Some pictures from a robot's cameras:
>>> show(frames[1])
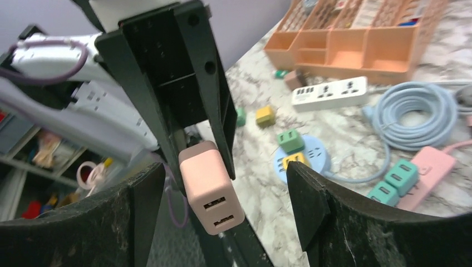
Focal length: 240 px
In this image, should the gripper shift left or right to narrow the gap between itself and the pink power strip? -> right
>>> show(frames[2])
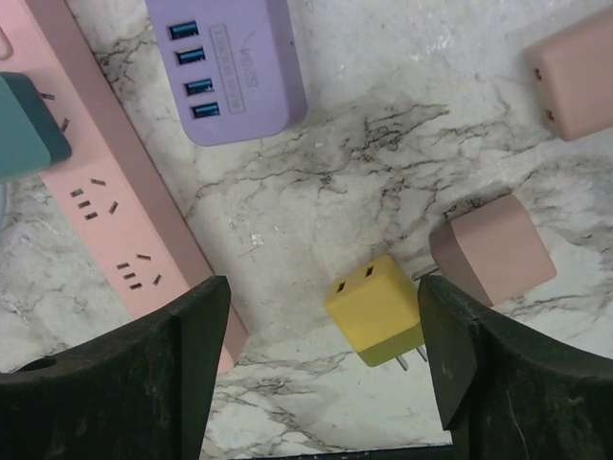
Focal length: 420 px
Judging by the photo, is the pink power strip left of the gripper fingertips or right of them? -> left
